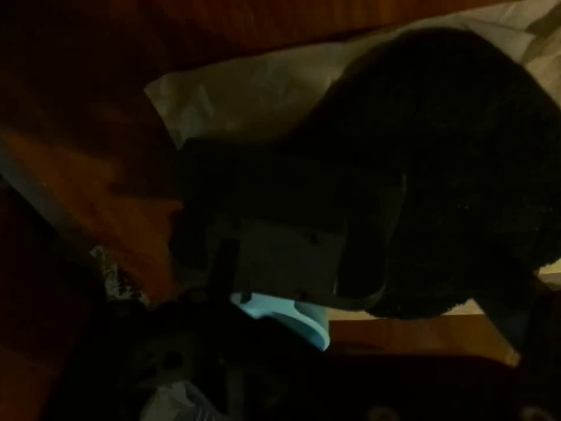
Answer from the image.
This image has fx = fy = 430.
estimated 3D distance, the surface at (546, 102) to the surface at (337, 223): 9.5 cm.
spatial distance the surface at (1, 114) to the surface at (107, 238): 8.9 cm.
more distant of the surface at (1, 114) / the surface at (107, 238): The surface at (107, 238).
the surface at (555, 198) z distance from camera: 19.9 cm.
the surface at (46, 173) camera range: 21.5 cm.
the surface at (295, 59) depth value: 16.6 cm.
depth reading for the surface at (337, 223): 16.2 cm.
